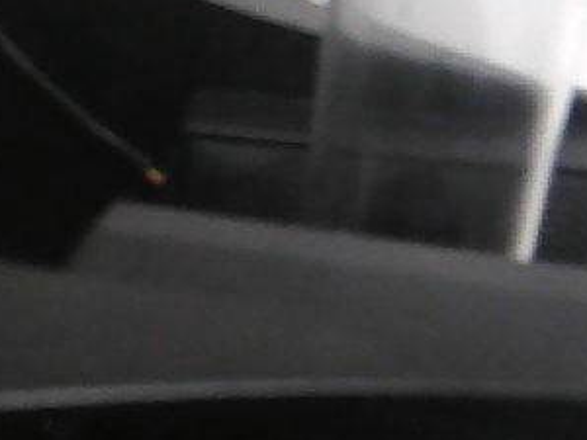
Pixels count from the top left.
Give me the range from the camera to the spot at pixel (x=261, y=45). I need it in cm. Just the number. 12.2
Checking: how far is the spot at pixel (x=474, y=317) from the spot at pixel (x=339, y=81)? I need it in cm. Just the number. 4.0
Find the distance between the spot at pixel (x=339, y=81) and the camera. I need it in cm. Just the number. 10.0
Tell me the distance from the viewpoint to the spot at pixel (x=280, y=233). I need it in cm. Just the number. 7.6
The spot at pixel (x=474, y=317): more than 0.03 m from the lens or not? Yes.
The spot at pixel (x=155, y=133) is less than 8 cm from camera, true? No.
